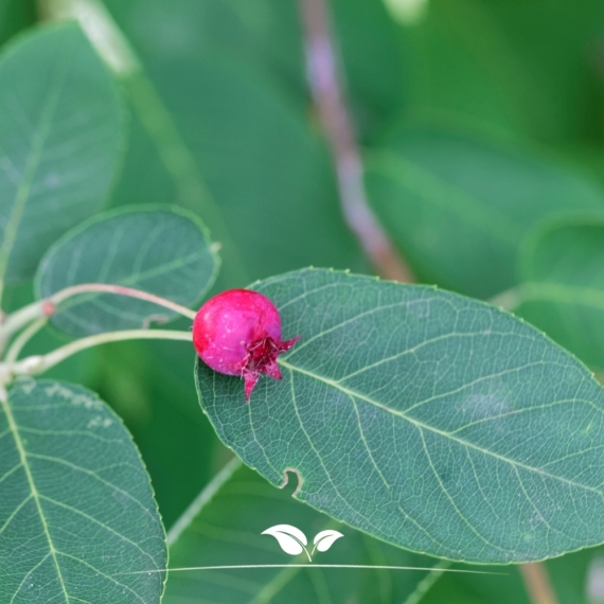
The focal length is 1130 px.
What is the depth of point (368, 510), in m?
0.103
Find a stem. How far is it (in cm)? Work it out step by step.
Position in the image: (90, 342)
Endpoints: (10, 368), (188, 332)
Size in the image = √((188 − 10)² + (368 − 332)²) = 182 px
Physical size ≈ 1.8 cm
Distance = focal length × physical size ÷ size in the image = 1130 × 1.8 ÷ 182 = 11.2 cm
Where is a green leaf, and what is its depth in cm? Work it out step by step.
Position in the image: (127, 264)
Endpoints: (38, 296), (208, 243)
Size in the image = √((208 − 38)² + (296 − 243)²) = 178 px
Physical size ≈ 1.9 cm
Distance = focal length × physical size ÷ size in the image = 1130 × 1.9 ÷ 178 = 12.1 cm
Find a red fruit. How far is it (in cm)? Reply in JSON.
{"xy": [241, 336], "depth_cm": 10.2}
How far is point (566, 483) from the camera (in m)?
0.103
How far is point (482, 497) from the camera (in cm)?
10.4
